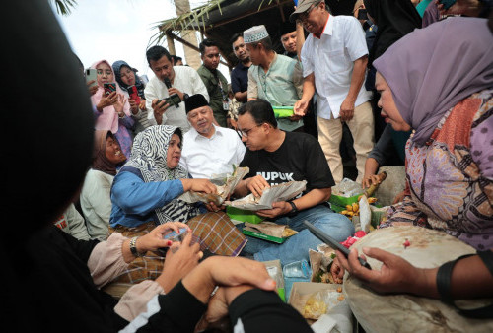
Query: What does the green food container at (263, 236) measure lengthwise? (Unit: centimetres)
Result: 18.3 cm or so.
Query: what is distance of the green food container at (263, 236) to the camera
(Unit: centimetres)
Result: Roughly 138.1 cm from the viewpoint.
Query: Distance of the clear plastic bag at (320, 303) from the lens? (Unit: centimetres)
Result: About 98.0 cm.
